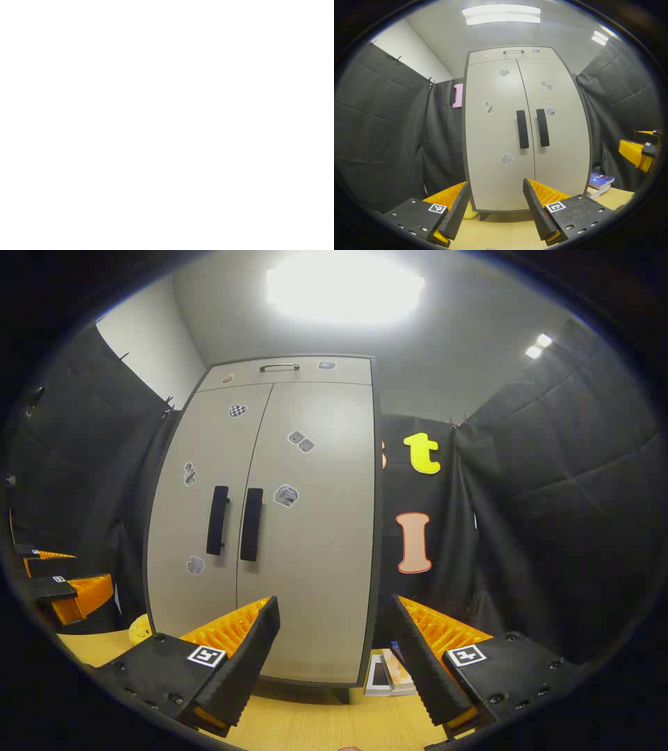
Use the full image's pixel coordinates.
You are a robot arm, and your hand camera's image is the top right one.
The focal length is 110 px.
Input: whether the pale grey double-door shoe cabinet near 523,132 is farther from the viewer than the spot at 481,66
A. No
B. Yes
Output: A.
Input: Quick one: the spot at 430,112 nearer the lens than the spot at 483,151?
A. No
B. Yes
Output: A.
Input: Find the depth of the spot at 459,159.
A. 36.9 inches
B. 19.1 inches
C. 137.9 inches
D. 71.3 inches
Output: A.
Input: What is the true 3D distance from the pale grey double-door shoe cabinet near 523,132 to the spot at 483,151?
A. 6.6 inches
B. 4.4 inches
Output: A.
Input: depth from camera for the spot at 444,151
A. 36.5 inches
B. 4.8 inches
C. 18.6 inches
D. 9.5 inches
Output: A.
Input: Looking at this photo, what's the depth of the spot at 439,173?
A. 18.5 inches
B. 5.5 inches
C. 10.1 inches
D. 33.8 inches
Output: D.
